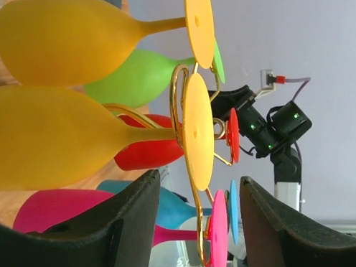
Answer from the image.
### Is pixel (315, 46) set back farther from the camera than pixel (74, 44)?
Yes

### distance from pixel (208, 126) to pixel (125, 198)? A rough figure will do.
Approx. 118 mm

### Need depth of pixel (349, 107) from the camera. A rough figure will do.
Approx. 802 mm

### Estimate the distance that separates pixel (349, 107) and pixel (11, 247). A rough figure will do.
Approx. 939 mm

